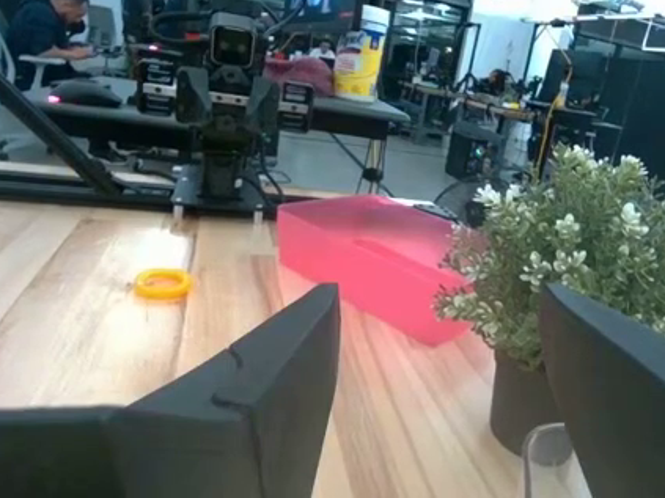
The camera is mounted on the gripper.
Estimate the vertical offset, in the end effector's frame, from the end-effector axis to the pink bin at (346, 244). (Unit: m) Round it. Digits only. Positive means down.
0.16
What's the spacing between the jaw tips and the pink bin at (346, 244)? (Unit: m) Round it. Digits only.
0.43
